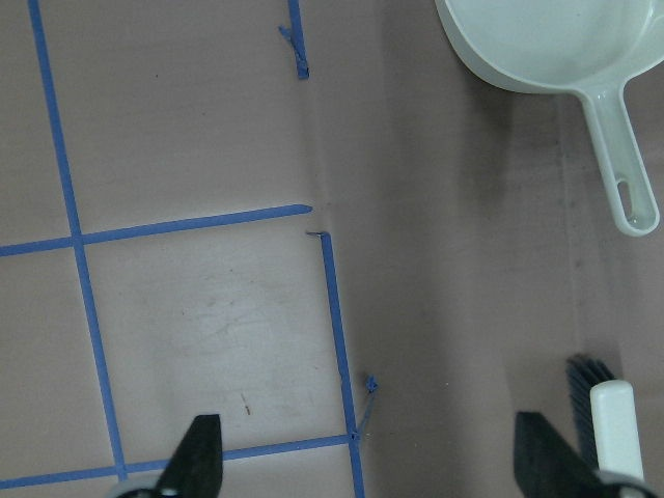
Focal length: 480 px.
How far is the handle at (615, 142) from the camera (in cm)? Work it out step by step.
Physical size ≈ 12.7 cm
Opposite edges: (600, 89), (642, 236)
Size in pixels = √((642 - 600)² + (236 - 89)²) = 153 px
Distance = focal length · physical size / size in pixels = 480 · 12.7 / 153 = 39.8 cm
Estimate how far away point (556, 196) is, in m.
0.472
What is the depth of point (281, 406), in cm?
48.7
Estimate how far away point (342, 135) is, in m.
0.463
